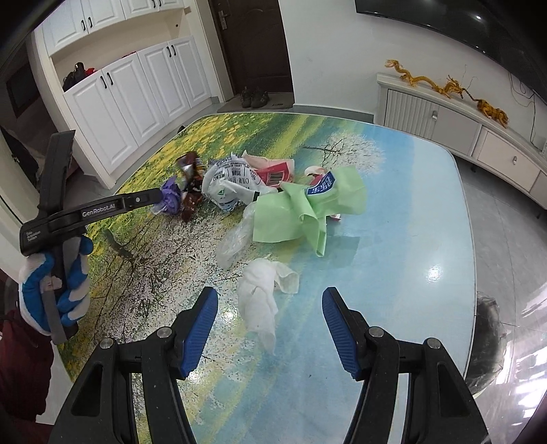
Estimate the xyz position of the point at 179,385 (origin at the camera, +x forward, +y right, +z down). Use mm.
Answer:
(135, -77, 126)

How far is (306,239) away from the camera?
20.0 cm

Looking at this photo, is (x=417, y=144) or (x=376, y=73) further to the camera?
(x=376, y=73)

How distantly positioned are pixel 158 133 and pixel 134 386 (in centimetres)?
200.0

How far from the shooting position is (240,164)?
0.212 metres

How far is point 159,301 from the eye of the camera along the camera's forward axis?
18.6cm

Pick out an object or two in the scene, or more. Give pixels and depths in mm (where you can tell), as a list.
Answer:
- dark bag (489, 342)
- green bag (308, 212): 160 mm
- white tissue (263, 294): 146 mm

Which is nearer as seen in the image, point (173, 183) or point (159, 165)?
point (173, 183)

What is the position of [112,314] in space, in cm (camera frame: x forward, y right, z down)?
(18.3, -18.4, 9.0)

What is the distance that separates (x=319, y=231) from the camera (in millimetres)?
172

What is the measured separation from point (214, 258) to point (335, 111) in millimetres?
1467

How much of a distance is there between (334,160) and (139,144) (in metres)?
1.813

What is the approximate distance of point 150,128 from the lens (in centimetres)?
145.1

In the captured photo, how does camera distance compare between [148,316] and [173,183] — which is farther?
[173,183]

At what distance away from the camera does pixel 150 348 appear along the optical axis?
0.063 metres

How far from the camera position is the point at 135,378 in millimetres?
138

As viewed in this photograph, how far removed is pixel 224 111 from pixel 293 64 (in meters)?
0.883

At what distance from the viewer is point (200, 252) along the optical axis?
213 mm
